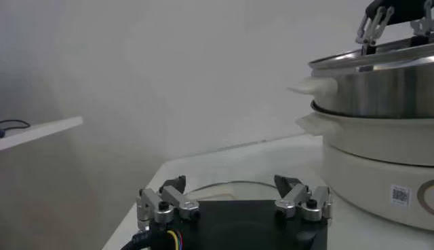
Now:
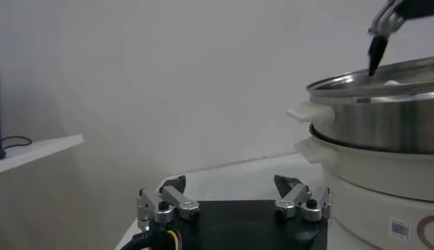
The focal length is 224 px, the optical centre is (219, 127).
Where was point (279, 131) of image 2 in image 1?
[278, 114]
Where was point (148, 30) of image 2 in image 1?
[145, 11]
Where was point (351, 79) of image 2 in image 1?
[352, 57]
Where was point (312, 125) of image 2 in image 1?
[313, 101]
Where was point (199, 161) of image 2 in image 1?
[198, 145]
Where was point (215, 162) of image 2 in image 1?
[214, 146]
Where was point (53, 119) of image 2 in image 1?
[50, 104]
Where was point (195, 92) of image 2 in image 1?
[194, 76]
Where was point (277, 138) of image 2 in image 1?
[276, 121]
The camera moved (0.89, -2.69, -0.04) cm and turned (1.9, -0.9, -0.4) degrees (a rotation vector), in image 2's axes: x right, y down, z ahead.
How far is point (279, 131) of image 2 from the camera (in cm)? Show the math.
Same point in image 1: (278, 114)
Lens distortion: small
Corrected for the turn = (278, 114) rotated by (-1.9, 0.9, 0.4) degrees = (282, 122)
Parallax in y = 122 - 131 = -9 px, too small to triangulate
Depth by eye ≈ 67.9 cm
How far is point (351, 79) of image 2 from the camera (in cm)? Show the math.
Same point in image 1: (352, 57)
Lens distortion: small
Corrected for the turn = (352, 57) rotated by (-1.9, 0.9, 0.4) degrees = (356, 65)
Parallax in y = 65 - 79 = -14 px
Pixels from centre = 65 - 127 = -62 px
Depth = (focal length · move down - pixels from centre · move ahead) / parallax = (224 · (-2.69) - (-62) · (-0.04)) / (-14) = (-602.56 - 2.48) / (-14) = -605.04 / (-14) = 43.2 cm
